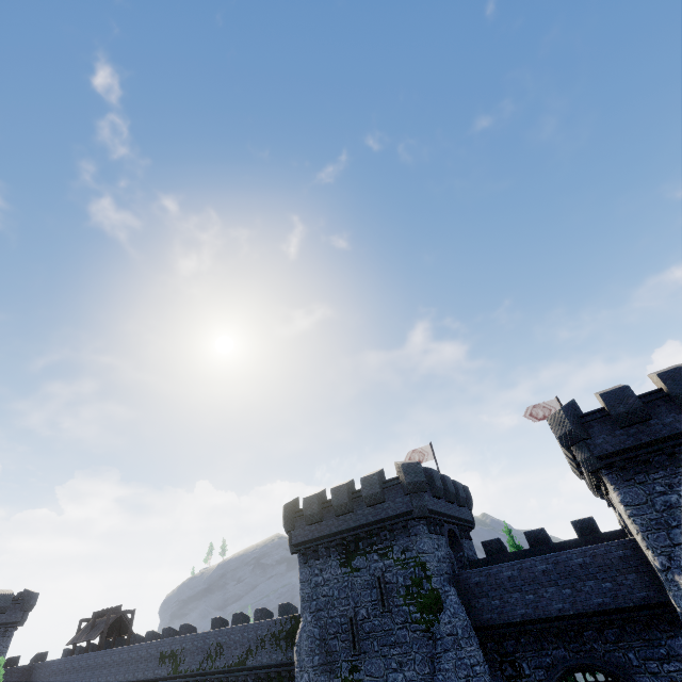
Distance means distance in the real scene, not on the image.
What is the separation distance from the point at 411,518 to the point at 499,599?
241 inches

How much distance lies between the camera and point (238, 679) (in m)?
25.9

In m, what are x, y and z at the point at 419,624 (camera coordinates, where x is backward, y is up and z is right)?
(-18.41, -15.33, 4.23)

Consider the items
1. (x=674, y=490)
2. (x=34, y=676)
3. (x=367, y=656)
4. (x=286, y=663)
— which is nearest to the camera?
(x=674, y=490)

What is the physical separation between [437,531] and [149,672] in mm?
30193

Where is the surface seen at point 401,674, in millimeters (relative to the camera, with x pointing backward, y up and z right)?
(-17891, -17471, 3159)

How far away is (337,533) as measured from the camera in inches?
904

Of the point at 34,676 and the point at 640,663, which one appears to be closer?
the point at 640,663

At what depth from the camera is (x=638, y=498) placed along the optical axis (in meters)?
15.8

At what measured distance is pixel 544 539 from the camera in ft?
73.9

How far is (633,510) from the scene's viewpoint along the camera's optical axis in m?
15.7

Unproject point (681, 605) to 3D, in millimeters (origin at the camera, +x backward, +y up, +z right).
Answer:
(-13641, -10593, 13619)

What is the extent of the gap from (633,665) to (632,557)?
4489mm

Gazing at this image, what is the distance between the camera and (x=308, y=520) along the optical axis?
79.4 ft

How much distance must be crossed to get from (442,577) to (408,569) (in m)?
1.97

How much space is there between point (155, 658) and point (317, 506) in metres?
23.5

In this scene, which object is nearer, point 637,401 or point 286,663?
point 637,401

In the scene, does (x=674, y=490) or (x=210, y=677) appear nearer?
(x=674, y=490)

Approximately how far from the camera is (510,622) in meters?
18.4

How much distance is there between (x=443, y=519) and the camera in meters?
22.8

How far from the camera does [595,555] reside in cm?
1778

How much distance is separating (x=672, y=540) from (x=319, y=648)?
1939cm

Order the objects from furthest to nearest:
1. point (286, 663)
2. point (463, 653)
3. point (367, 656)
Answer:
1. point (286, 663)
2. point (367, 656)
3. point (463, 653)
